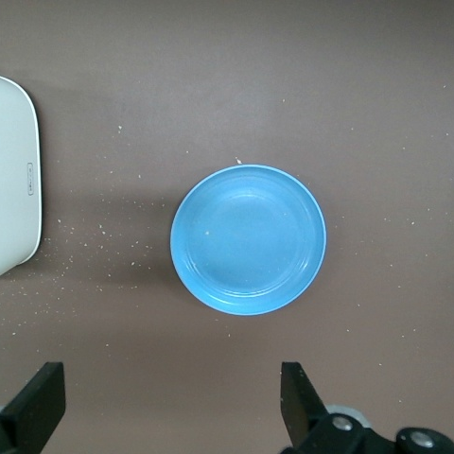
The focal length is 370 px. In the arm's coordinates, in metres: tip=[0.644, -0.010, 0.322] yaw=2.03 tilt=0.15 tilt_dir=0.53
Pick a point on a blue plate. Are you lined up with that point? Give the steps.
Blue plate: pixel (249, 238)
Spot straight below the gripper: (185, 220)
Gap right in the image: about 0.083 m
Gap up in the image: about -0.029 m
Image right, in the arm's axes = (cos(yaw), sin(yaw)) = (cos(2.03), sin(2.03)) = (-0.443, 0.896)
Image up, in the arm's axes = (-sin(yaw), cos(yaw)) = (-0.896, -0.443)
Move = gap right * image right + gap up * image up = 0.083 * (-0.443, 0.896) + (-0.029) * (-0.896, -0.443) = (-0.011, 0.087) m
Target = tip + move = (0.644, -0.010) + (-0.011, 0.087) = (0.633, 0.077) m
Length of the move = sqrt((-0.011)^2 + 0.087^2) = 0.088 m
Lined up (within 0.02 m)? 0.088 >= 0.02, so no
